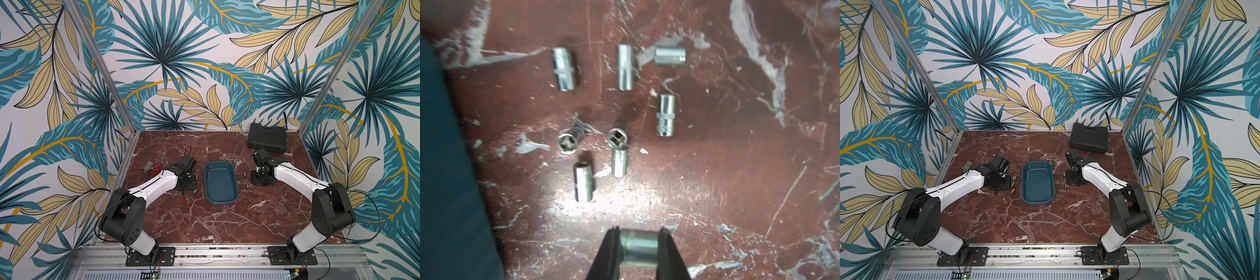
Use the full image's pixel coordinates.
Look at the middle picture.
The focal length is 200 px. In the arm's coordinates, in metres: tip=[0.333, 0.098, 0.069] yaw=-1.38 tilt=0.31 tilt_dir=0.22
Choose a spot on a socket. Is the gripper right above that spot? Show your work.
Socket: pixel (640, 248)
Going straight down, the gripper lands at: (637, 238)
Error right in the image ≈ 0.002 m
Error up in the image ≈ 0.000 m
Image right, in the arm's axes = (cos(yaw), sin(yaw)) = (cos(-1.38), sin(-1.38)) = (0.190, -0.982)
Image up, in the arm's axes = (-sin(yaw), cos(yaw)) = (0.982, 0.190)
Move = error right · image right + error up · image up = 0.002 · (0.190, -0.982) + 0.000 · (0.982, 0.190) = (0.000, -0.002) m
New position = tip + move = (0.333, 0.098) + (0.000, -0.002) = (0.333, 0.096) m
Distance to move = √(0.000² + (-0.002)²) = 0.002 m
Lined up (within 0.02 m)? 0.002 < 0.02, so yes
